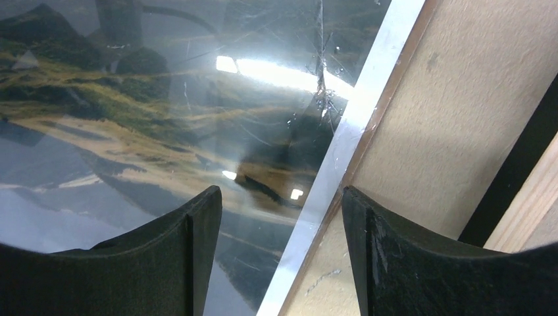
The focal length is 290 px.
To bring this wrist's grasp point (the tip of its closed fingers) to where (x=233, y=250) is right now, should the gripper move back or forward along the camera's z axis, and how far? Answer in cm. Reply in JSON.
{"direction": "forward", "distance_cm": 3.1}

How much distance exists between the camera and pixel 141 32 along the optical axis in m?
0.152

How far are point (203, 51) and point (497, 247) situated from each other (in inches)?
7.10

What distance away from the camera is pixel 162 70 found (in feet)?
0.512

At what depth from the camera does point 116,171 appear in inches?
7.17

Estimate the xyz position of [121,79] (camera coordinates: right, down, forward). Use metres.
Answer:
(-0.094, -0.048, 0.163)

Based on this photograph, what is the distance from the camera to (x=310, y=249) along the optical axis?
17.0 cm

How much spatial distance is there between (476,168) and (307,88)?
0.301 feet

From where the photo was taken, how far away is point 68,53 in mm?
165

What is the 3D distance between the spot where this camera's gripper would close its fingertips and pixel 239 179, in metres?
0.029

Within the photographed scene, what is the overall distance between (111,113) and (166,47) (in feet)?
0.182

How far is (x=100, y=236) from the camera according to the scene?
202mm

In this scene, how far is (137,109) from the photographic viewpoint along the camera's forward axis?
16.6cm

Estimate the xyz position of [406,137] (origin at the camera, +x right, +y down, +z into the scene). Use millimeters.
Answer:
(61, -13, 141)

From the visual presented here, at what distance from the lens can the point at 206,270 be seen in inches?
4.71

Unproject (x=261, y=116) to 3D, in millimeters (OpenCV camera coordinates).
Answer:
(-12, -25, 152)

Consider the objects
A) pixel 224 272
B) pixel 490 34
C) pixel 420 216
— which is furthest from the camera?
pixel 224 272

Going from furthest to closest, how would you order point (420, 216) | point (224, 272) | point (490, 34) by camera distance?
1. point (224, 272)
2. point (420, 216)
3. point (490, 34)

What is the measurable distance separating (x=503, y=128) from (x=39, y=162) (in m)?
0.278

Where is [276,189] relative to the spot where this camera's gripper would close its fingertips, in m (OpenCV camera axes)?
(-0.003, 0.000, 0.013)

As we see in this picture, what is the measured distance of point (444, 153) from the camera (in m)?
0.140

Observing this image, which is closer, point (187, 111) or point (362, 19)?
point (362, 19)

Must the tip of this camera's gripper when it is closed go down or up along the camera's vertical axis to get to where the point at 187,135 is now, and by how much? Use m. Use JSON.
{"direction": "up", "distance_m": 0.031}

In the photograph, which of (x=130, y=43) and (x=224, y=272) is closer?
(x=130, y=43)

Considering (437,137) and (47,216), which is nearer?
(437,137)

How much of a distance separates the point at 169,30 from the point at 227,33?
0.032 meters

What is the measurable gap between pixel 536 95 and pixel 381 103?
66 millimetres
